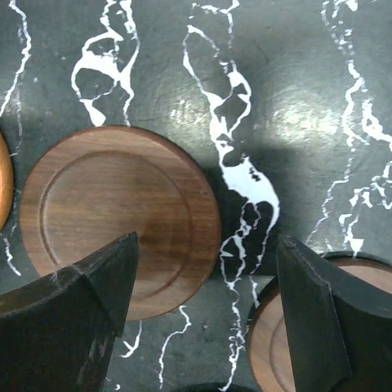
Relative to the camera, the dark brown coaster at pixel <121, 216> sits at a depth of 15.8 centimetres.
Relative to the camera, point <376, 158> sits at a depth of 14.3 centimetres.
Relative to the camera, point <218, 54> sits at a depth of 14.2 centimetres.
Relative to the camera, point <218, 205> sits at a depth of 15.7 centimetres.
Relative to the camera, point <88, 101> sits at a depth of 15.4 centimetres.
